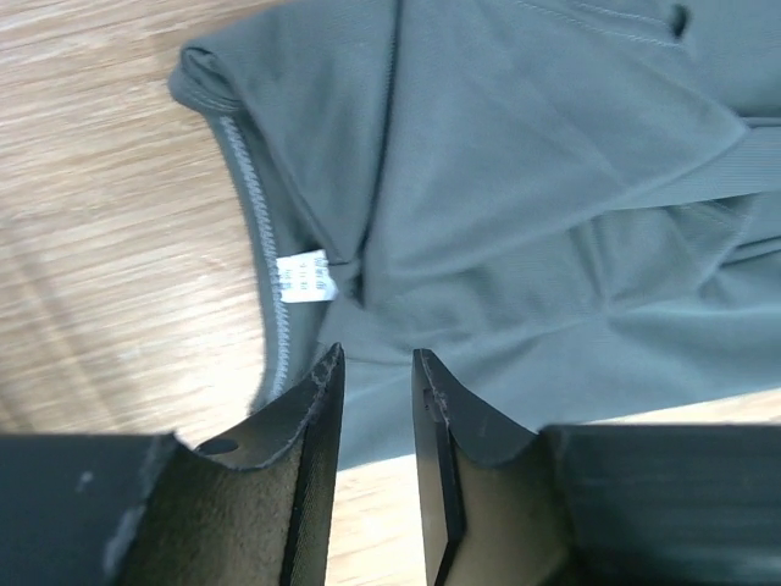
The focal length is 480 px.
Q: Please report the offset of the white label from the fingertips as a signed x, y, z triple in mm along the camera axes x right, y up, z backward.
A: (-35, 25, -64)
